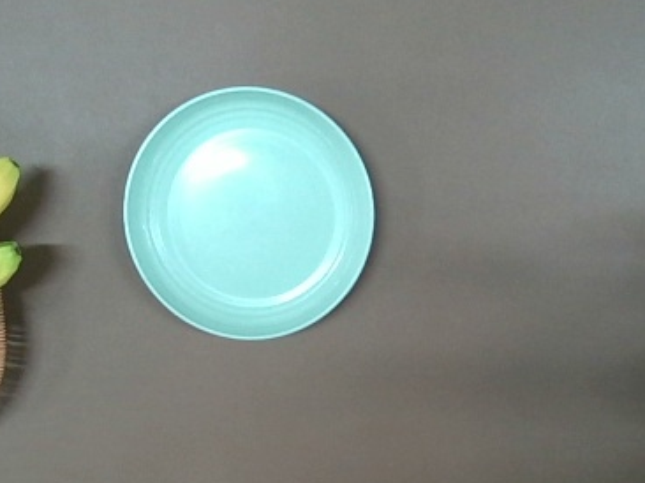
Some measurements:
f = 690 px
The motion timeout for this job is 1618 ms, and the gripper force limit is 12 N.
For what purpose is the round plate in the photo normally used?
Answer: It is normally used for holding or serving food.
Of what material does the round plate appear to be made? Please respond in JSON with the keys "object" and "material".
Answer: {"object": "round plate", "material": "plastic"}
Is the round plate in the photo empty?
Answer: Yes, the round plate is empty.
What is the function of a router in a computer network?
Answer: A router forwards data packets between different computer networks.
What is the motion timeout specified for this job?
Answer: The motion timeout specified for this job is 1618 ms.
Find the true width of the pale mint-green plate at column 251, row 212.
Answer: About 19.9 centimeters.
